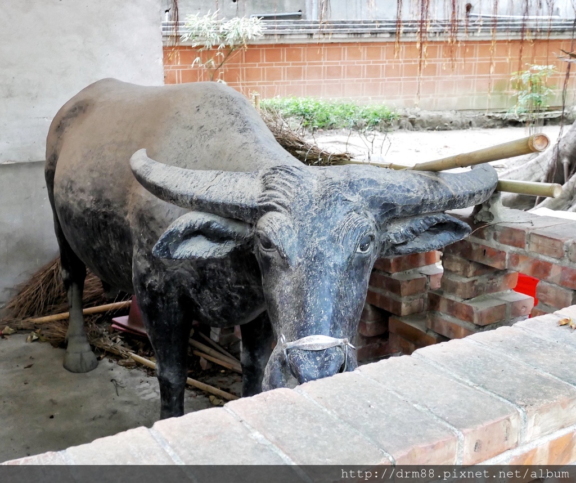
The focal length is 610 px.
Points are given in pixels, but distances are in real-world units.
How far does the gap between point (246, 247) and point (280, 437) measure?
4.01 feet

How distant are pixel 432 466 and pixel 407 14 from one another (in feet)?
45.4

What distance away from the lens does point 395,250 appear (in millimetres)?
2275

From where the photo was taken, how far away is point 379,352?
3180mm

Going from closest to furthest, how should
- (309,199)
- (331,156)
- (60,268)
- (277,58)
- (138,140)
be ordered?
(309,199) → (138,140) → (331,156) → (60,268) → (277,58)

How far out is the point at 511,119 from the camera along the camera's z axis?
11.8 metres

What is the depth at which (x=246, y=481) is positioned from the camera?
0.94 metres

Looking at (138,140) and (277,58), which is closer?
(138,140)

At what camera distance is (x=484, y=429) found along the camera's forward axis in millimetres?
1075

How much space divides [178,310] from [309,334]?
1012mm

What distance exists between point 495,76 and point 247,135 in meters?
10.7

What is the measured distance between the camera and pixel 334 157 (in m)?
3.54

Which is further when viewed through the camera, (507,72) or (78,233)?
(507,72)

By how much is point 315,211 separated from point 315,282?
0.23 meters

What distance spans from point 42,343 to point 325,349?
10.3 feet

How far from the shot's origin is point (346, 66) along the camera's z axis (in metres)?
11.6

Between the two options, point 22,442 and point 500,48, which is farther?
point 500,48

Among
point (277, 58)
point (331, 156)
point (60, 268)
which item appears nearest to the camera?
point (331, 156)

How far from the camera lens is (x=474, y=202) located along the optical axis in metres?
2.27

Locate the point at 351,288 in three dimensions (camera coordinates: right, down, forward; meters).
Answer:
(0.20, 0.15, 1.96)

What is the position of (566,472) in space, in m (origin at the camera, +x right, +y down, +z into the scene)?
(0.57, 0.47, 1.25)

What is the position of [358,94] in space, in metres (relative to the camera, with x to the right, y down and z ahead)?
(1.36, -2.84, 11.78)

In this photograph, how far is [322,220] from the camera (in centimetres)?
192
